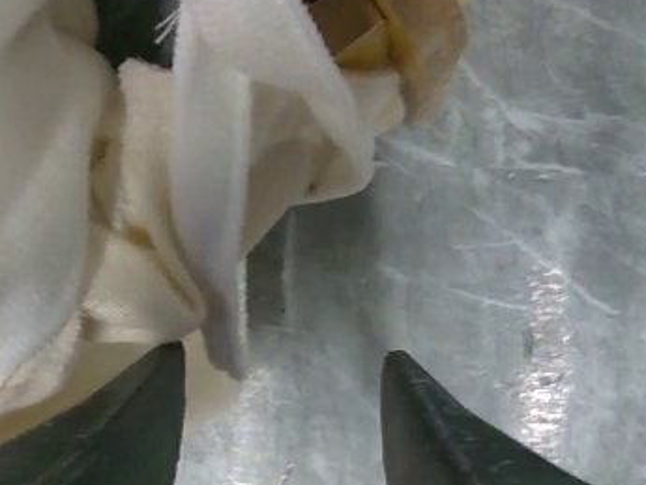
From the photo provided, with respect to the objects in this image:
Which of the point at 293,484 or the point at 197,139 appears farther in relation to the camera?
the point at 293,484

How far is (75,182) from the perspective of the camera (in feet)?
0.37

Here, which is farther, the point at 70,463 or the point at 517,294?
the point at 517,294

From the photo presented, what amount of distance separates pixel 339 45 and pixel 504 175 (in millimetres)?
110

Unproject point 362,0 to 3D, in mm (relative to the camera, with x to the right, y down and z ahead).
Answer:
(6, -38, 119)

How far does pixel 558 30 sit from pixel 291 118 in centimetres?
12.2

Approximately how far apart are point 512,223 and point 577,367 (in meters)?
0.05

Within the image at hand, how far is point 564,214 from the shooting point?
216 mm

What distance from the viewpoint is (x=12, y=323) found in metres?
0.11

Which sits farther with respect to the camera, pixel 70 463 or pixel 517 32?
pixel 517 32

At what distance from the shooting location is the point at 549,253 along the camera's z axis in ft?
0.71

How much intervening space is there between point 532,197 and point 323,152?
101 mm

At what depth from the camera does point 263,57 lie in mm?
95

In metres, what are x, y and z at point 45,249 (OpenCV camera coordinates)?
(-0.041, 0.001, 0.107)

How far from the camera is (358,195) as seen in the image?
22.1 centimetres

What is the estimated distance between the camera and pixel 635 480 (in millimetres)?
219

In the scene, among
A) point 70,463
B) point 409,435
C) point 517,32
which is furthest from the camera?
point 517,32

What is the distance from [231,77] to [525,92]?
0.444 ft

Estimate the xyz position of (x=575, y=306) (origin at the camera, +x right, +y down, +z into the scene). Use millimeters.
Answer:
(75, 19, 217)

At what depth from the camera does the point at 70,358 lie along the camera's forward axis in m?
0.12

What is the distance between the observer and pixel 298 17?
9.0 cm

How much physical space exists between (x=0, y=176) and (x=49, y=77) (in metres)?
0.02

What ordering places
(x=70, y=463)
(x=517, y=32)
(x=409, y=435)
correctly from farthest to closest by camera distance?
(x=517, y=32)
(x=409, y=435)
(x=70, y=463)
